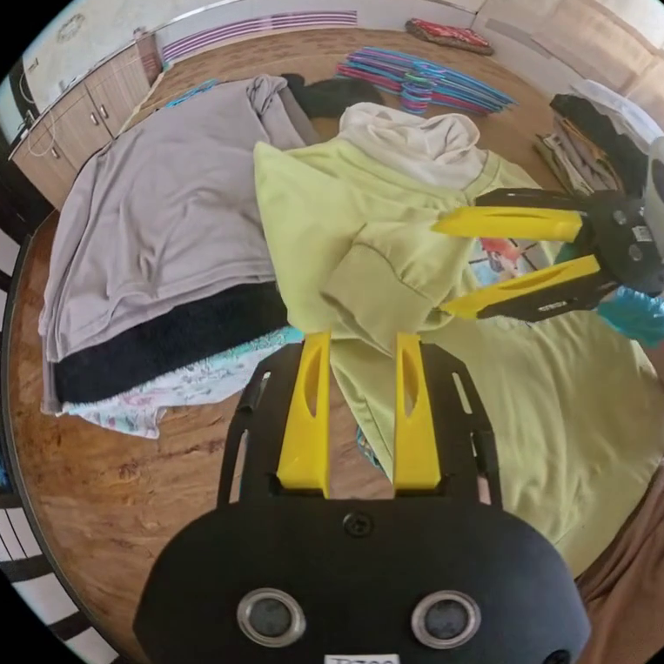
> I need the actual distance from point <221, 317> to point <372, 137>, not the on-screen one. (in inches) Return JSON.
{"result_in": 15}
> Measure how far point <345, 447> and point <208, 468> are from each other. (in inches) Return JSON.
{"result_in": 22}
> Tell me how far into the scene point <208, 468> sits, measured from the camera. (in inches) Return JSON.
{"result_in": 32}
